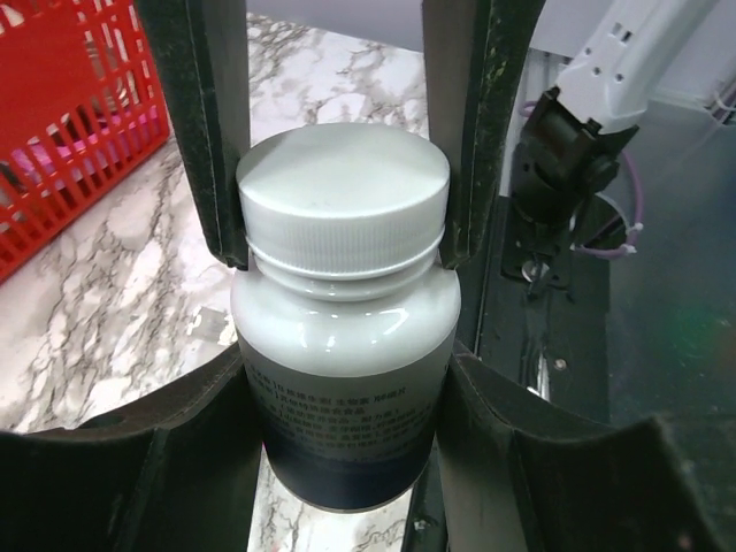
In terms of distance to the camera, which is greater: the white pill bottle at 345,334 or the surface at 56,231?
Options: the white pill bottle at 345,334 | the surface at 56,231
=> the surface at 56,231
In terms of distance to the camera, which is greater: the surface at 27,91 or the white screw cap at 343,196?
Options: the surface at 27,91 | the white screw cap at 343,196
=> the surface at 27,91
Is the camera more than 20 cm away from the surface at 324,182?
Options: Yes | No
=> No
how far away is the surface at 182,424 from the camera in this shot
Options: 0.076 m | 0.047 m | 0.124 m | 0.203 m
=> 0.076 m
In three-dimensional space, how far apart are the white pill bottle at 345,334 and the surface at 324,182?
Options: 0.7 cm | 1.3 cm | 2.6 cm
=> 2.6 cm
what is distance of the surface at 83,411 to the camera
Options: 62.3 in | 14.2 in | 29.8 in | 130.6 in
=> 14.2 in
